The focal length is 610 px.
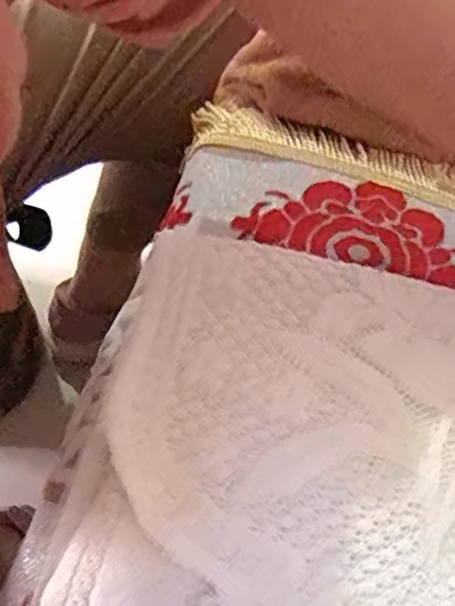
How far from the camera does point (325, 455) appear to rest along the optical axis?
36.1 centimetres

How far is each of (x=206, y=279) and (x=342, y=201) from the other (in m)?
0.125

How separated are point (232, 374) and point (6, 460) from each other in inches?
21.16

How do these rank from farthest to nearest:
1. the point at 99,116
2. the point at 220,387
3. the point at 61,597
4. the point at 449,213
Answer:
the point at 99,116 > the point at 449,213 > the point at 220,387 > the point at 61,597

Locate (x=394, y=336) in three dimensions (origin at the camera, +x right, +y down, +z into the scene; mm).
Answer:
(109, 23, 401)

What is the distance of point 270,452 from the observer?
362 millimetres

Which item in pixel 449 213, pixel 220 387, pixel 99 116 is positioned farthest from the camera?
pixel 99 116

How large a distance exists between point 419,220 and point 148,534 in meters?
0.298

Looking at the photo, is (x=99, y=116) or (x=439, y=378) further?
(x=99, y=116)

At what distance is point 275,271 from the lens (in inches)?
16.44

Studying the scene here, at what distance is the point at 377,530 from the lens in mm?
340

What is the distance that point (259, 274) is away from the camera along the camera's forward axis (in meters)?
0.418

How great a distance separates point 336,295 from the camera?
0.411 m

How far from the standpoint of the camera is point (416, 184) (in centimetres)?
49.4

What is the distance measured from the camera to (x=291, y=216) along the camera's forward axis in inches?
18.29

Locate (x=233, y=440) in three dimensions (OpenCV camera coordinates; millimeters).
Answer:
(4, 85, 366)

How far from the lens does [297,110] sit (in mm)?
510

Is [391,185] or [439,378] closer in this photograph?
[439,378]

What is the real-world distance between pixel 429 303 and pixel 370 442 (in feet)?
0.345

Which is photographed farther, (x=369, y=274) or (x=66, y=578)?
(x=369, y=274)

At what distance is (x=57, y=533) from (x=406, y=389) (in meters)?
0.235

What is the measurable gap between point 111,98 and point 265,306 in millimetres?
326

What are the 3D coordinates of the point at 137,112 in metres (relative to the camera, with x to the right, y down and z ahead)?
(-0.088, -0.179, 0.651)
